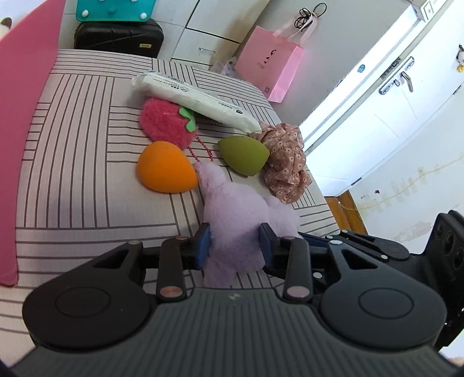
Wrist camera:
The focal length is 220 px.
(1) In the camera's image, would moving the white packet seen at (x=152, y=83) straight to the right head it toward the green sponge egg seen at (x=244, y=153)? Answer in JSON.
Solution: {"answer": "yes"}
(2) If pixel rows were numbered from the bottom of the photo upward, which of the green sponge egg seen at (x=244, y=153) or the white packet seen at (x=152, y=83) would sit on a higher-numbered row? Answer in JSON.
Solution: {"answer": "the white packet"}
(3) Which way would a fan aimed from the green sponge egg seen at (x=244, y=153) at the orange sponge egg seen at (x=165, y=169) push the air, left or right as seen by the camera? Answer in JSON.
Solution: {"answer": "left"}
